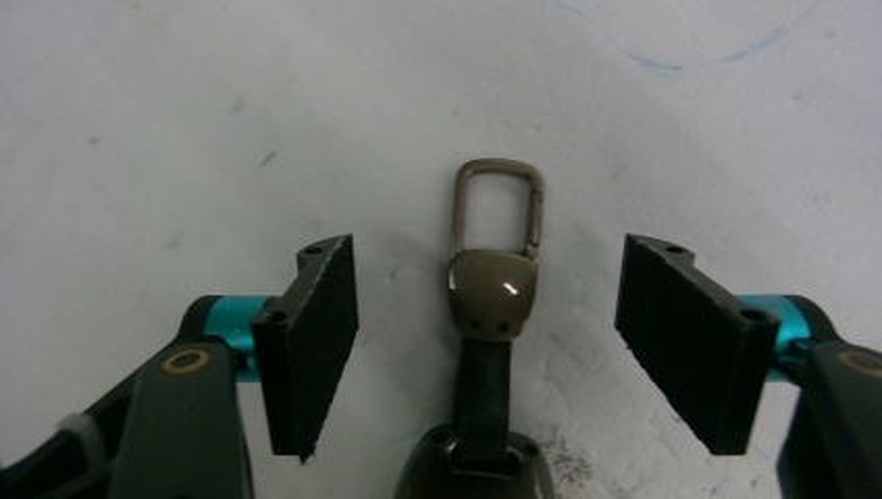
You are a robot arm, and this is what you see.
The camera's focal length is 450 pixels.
(1) How wide does the dark strap measure? Give it in centimeters. Tell me briefly.
Solution: Somewhere near 1.2 cm.
(2) How long does the dark strap measure from end to end? Give it in centimeters. Tell me briefly.
Solution: around 2.7 cm
(3) The dark strap is how far from the camera? Give it in centimeters. Tell me briefly.
Solution: Close to 10.5 cm.
